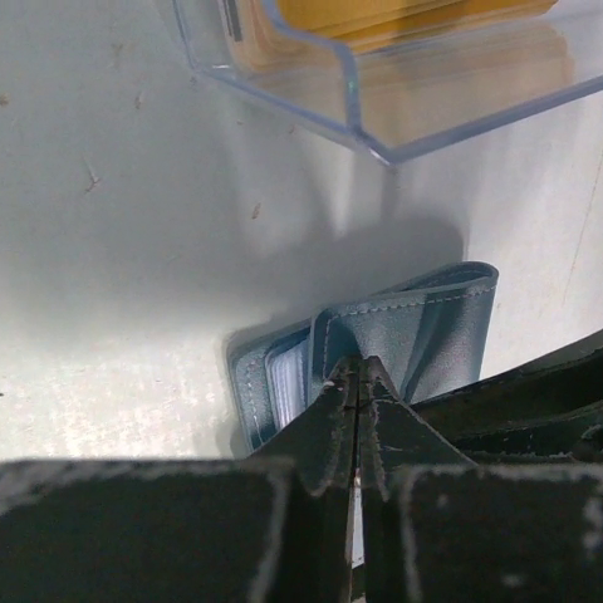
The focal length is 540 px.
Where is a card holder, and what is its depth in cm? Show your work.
Position in the image: (417, 325)
Edges: (236, 401), (490, 314)
Size in the image = √((490 − 236)² + (401 − 314)²) = 268 px
Actual size ≈ 8.5 cm
Distance = focal length × actual size ÷ size in the image = 540 × 8.5 ÷ 268 = 17.1 cm
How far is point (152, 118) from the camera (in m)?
0.107
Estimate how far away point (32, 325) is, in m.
0.110
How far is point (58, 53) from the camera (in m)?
0.093
